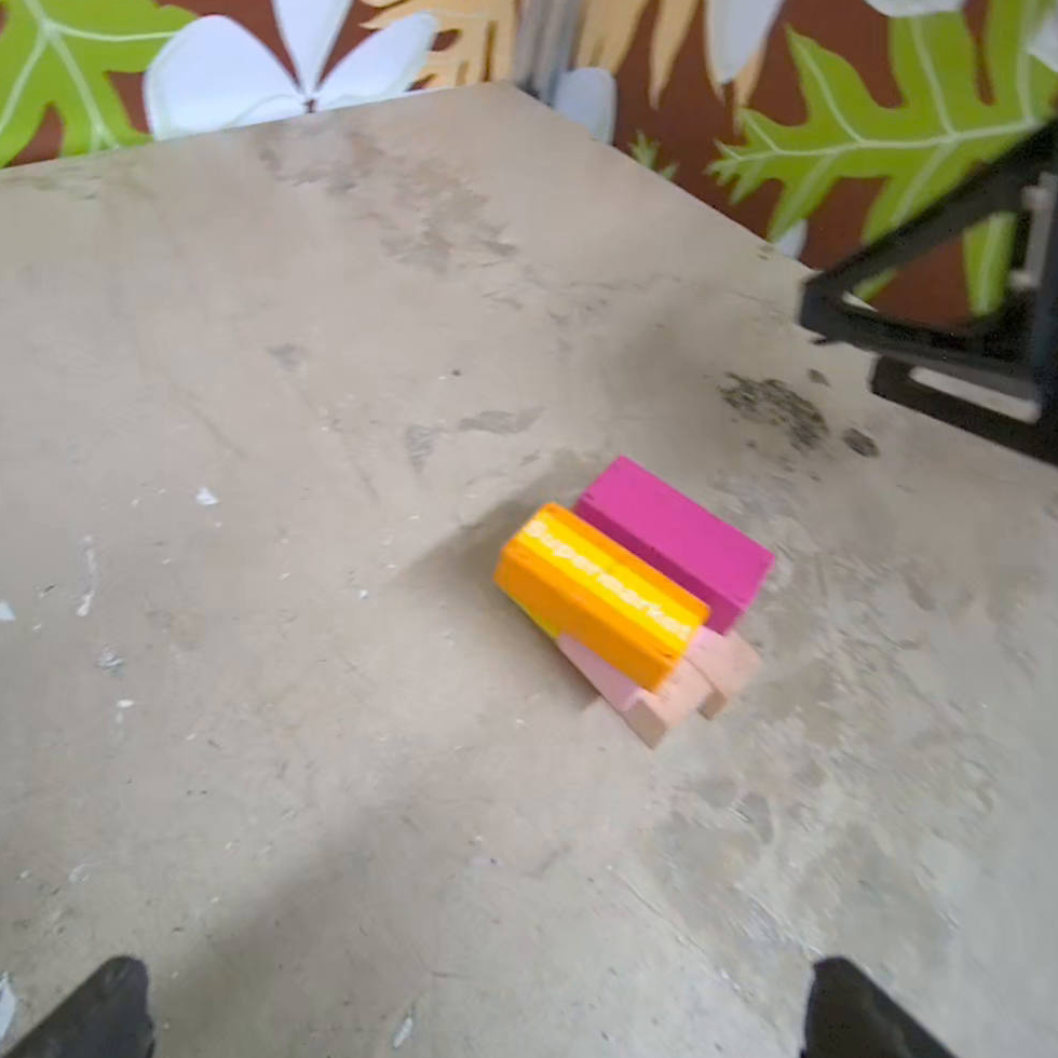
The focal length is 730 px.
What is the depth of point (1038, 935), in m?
0.22
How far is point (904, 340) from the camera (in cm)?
21.9
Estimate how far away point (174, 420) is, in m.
0.28
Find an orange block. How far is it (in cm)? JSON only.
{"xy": [602, 596], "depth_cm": 21.6}
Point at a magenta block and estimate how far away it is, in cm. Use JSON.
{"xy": [673, 542], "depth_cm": 22.7}
